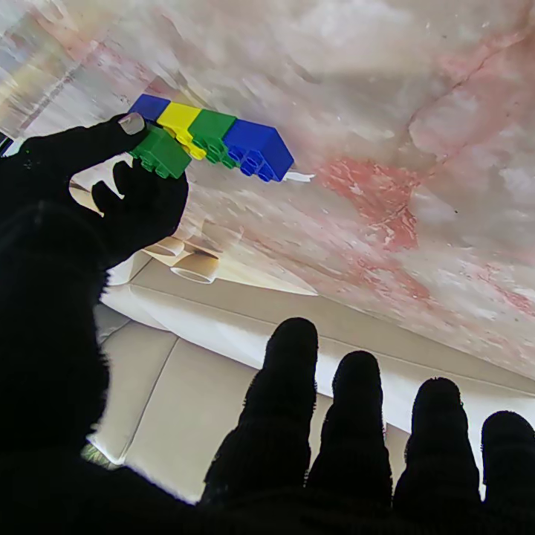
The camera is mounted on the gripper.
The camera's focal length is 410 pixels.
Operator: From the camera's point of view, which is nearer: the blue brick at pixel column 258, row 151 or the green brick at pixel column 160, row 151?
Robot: The blue brick.
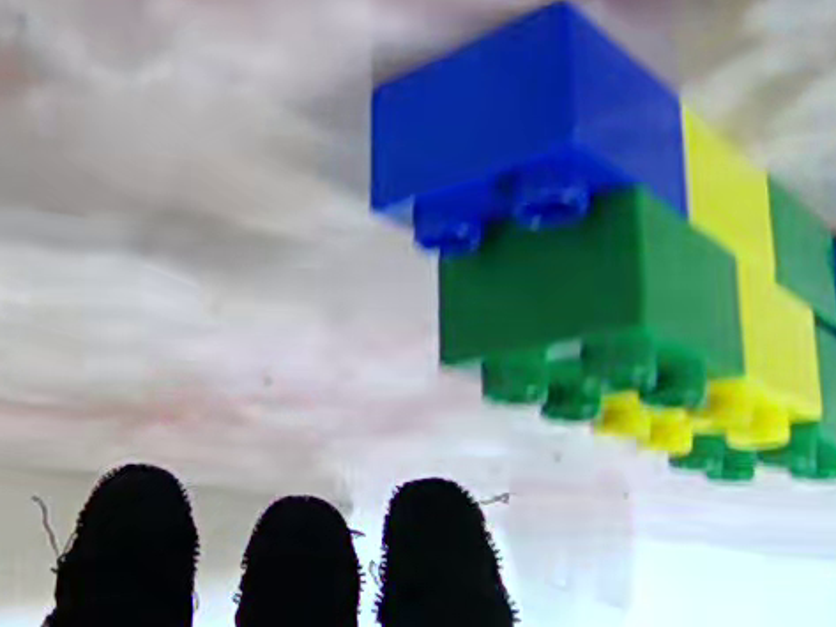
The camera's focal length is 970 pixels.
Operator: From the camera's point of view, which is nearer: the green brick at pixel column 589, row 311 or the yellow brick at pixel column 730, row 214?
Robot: The green brick.
